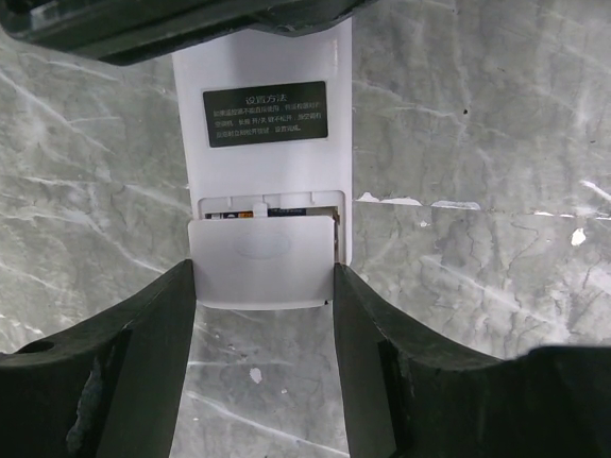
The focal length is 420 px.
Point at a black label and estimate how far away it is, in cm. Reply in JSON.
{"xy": [288, 112], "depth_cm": 12.6}
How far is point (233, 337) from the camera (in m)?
0.177
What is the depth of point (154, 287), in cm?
11.5
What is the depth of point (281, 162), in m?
0.132
